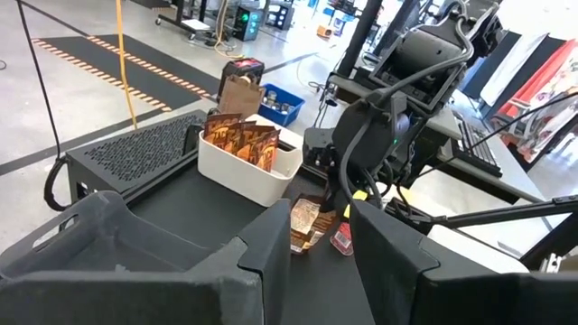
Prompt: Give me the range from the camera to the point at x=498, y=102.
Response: Close to 490.7 cm.

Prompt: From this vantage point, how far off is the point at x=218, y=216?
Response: That's 51.4 cm.

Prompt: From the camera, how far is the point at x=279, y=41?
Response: It's roughly 535.5 cm from the lens.

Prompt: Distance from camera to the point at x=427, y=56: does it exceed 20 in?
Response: nope

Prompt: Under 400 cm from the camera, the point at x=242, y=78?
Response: yep

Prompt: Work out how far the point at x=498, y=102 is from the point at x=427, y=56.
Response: Best guess: 576.9 cm.

